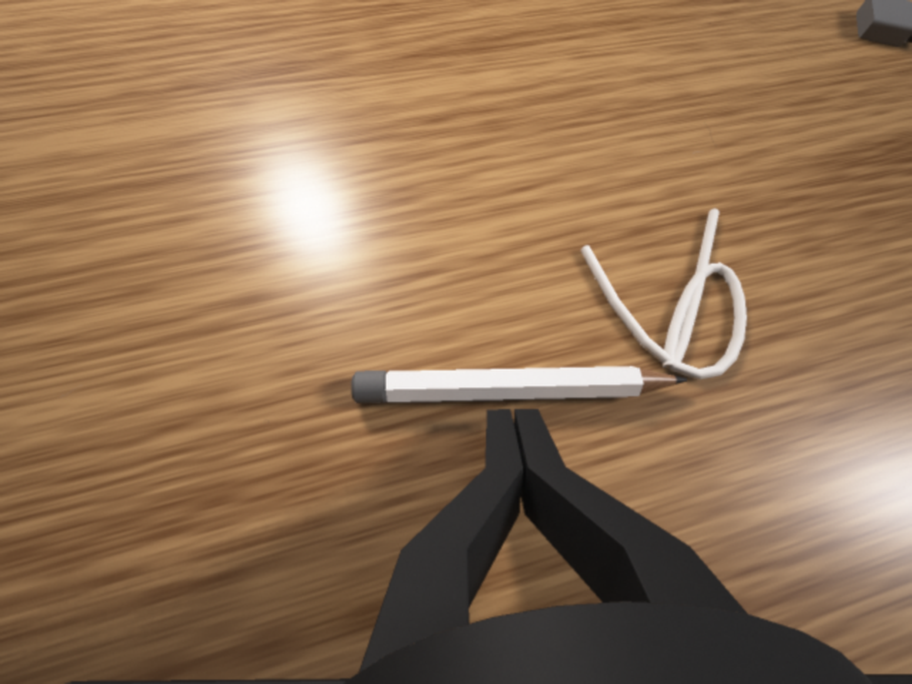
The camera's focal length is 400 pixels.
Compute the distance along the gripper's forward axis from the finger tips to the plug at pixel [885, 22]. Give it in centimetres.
I'd say 16.8 centimetres.
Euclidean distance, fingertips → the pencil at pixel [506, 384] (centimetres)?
The fingertips are 1.3 centimetres from the pencil at pixel [506, 384].
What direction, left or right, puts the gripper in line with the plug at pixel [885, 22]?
That's right.
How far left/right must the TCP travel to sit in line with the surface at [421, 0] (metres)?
It comes to 0.035 metres to the left.
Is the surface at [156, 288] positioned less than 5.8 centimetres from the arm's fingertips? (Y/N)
N.
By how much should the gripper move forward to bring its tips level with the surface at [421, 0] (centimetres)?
About 19.4 centimetres along the axis.
